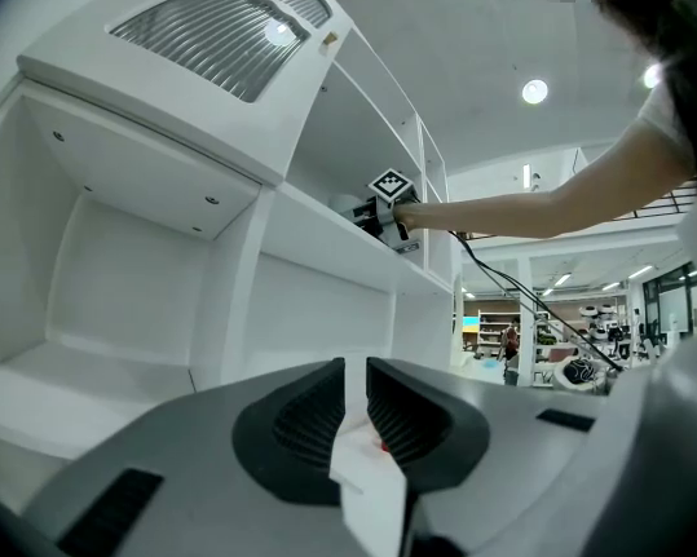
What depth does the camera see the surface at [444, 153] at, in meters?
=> The camera is 4.052 meters from the surface at [444, 153].
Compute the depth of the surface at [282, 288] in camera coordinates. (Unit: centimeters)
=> Approximately 43.7 centimeters.
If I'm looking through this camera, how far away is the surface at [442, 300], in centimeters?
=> It's about 68.6 centimeters away.
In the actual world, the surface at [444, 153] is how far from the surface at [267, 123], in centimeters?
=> Estimated: 552.6 centimeters.
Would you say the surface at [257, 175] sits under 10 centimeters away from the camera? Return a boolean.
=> false
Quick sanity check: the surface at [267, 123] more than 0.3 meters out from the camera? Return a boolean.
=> false
